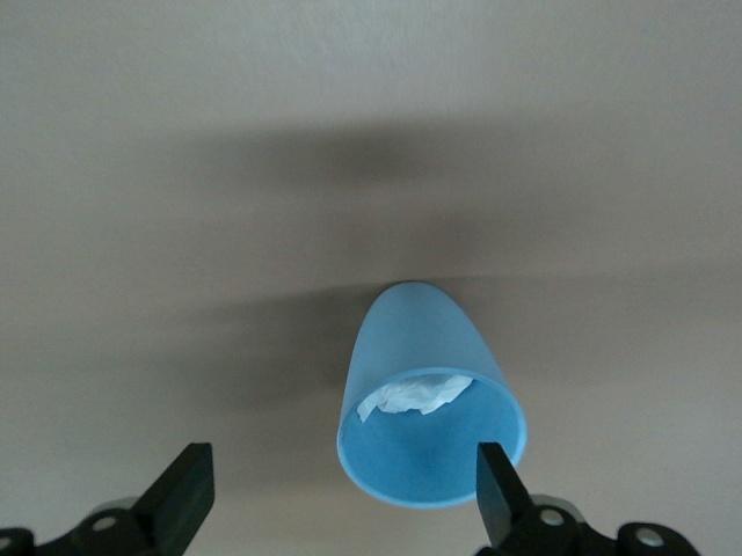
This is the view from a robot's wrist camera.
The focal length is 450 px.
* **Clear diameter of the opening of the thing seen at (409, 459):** 8cm
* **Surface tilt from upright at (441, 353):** 6 deg
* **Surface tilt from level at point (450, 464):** 87 deg
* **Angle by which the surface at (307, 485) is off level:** 0 deg
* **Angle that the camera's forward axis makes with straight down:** 24 deg
